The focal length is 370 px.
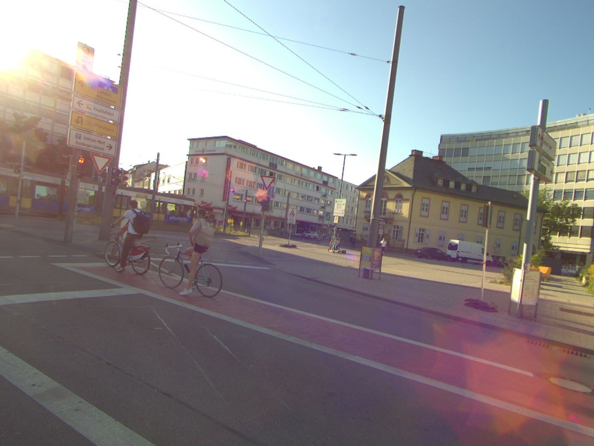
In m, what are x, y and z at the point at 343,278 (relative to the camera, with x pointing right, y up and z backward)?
(1.79, -2.08, -14.24)

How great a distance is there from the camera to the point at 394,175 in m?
52.9

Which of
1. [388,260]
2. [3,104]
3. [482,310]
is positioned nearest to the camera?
[482,310]

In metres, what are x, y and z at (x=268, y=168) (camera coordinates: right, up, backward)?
(-5.88, 10.61, -74.68)

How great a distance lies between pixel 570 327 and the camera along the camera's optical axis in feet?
30.9

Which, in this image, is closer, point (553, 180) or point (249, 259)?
point (553, 180)

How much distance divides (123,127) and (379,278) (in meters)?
13.3

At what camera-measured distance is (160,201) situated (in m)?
36.5

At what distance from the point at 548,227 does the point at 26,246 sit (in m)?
72.5

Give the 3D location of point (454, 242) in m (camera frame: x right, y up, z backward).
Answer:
(18.80, -2.27, -44.15)

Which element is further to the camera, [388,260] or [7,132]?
[7,132]

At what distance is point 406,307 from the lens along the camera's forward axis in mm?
9979

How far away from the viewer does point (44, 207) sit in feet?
87.2

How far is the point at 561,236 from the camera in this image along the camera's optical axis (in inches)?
2722

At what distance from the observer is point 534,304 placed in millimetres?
10147

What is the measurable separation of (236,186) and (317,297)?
2373 inches

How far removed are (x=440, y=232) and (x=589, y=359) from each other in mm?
48155

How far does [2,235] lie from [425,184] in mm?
49261

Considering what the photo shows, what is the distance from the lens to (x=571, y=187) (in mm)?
68460

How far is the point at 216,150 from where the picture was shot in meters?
66.4

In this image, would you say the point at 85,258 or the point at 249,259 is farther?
the point at 249,259

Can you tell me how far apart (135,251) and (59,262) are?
7.08 feet

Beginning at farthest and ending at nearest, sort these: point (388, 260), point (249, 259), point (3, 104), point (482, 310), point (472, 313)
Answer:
point (3, 104) → point (388, 260) → point (249, 259) → point (482, 310) → point (472, 313)
